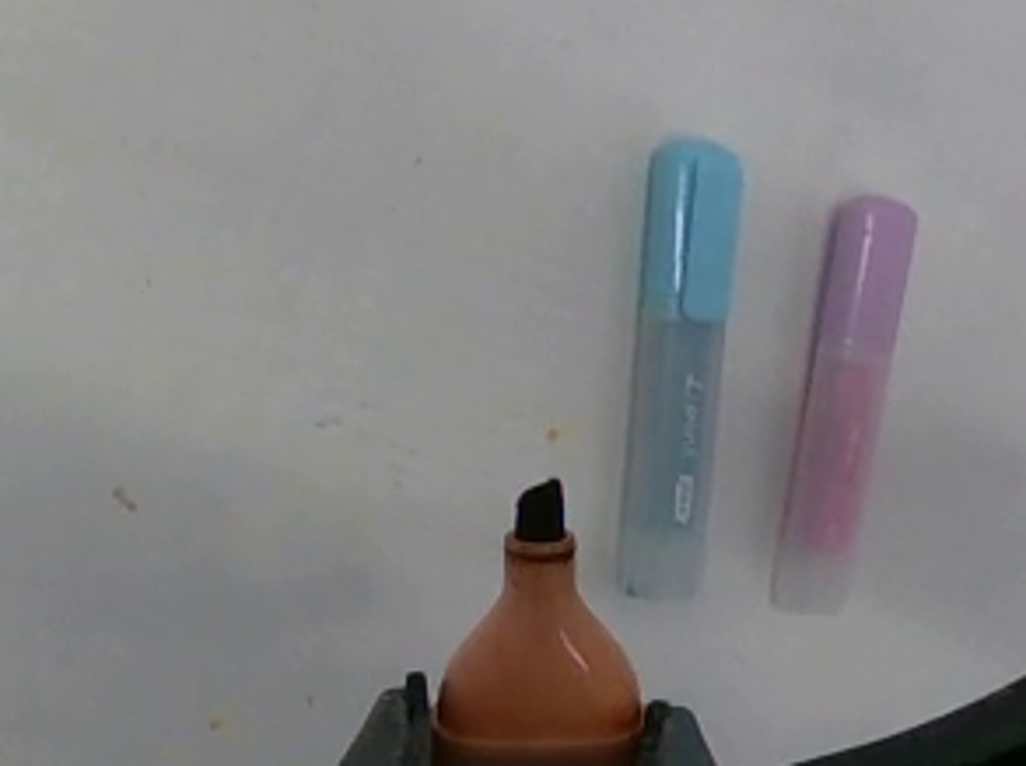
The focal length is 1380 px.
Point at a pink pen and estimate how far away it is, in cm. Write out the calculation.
Location: (870, 253)
Edge pixels: (805, 609), (880, 196)
Size in pixels = √((880 - 805)² + (609 - 196)²) = 420 px
True size ≈ 11.8 cm
Depth = focal length · true size / size in pixels = 1380 · 11.8 / 420 = 38.8 cm
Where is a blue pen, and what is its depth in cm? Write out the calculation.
Location: (691, 243)
Edge pixels: (659, 594), (699, 141)
Size in pixels = √((699 - 659)² + (594 - 141)²) = 455 px
True size ≈ 11.7 cm
Depth = focal length · true size / size in pixels = 1380 · 11.7 / 455 = 35.5 cm
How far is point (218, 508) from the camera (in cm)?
30.6
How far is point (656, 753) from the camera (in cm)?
13.0
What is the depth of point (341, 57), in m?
0.305
